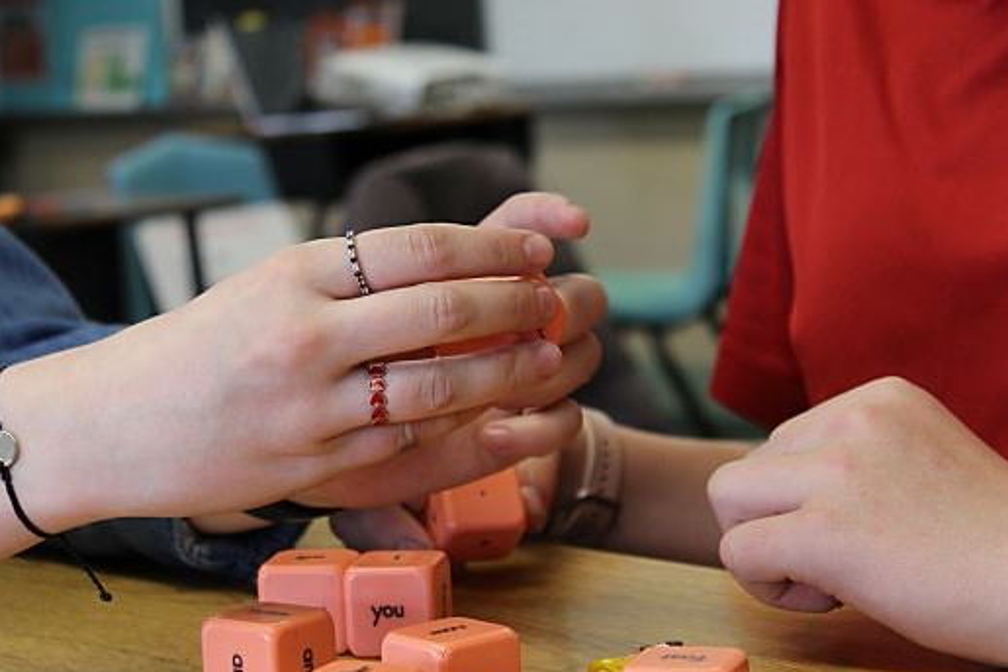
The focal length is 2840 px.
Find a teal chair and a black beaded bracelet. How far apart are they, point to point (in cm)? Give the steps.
Teal chair: at (711, 249), depth ≈ 348.0 cm
Black beaded bracelet: at (4, 461), depth ≈ 92.8 cm
Offset across the image ≈ 51.3 cm
Depth offset = 348.0 - 92.8 = 255.2 cm
Distance = √(offset across the image² + depth offset²) = √(51.3² + 255.2²) = 260.3 cm
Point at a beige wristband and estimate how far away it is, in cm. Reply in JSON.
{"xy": [590, 484], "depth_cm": 112.9}
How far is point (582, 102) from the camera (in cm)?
409.0
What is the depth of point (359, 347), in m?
0.890
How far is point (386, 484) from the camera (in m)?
1.044
